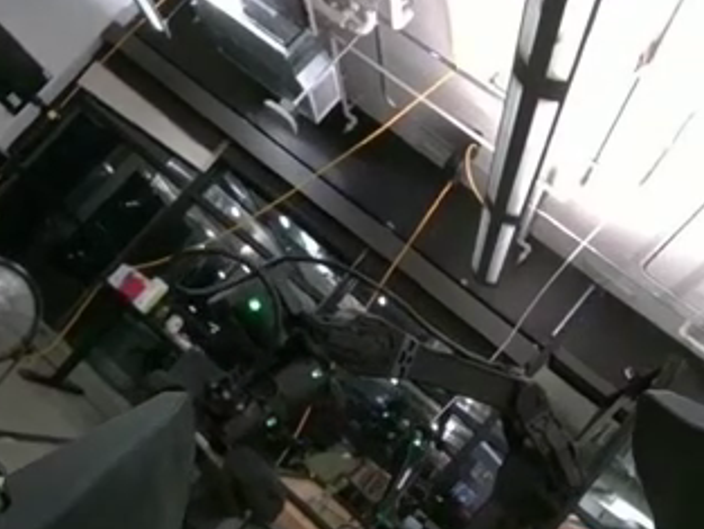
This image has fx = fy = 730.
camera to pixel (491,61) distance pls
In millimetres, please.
Roughly 3931 mm.
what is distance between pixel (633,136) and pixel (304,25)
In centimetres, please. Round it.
Roughly 226 cm.
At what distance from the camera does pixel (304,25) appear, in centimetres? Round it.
Roughly 469 cm.
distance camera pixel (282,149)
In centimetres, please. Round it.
Roughly 539 cm.
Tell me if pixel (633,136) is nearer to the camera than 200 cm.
No.
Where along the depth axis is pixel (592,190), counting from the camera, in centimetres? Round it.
Roughly 401 cm.
